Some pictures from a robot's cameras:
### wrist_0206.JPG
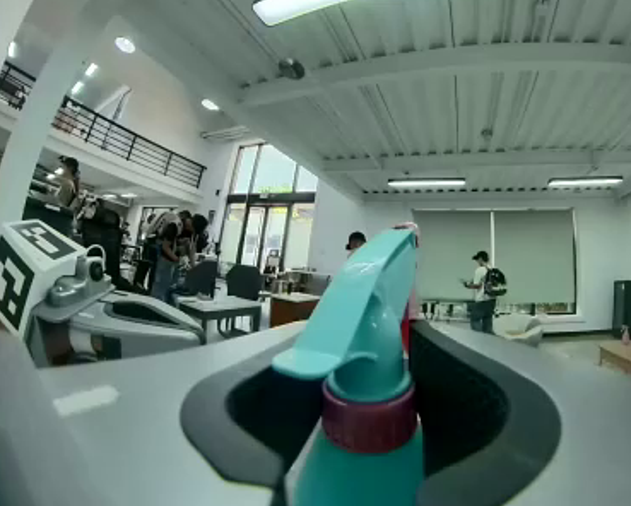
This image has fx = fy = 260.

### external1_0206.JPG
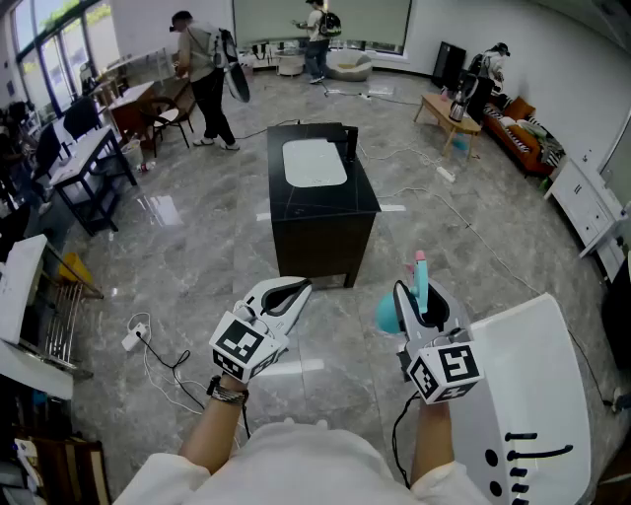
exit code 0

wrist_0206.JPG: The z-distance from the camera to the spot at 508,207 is 426 centimetres.
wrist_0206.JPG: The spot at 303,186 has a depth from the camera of 628 centimetres.
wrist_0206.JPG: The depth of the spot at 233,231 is 736 centimetres.
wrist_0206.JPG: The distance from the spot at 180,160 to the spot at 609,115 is 994 centimetres.
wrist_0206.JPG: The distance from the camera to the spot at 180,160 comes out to 773 centimetres.
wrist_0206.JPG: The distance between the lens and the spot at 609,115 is 138 centimetres.
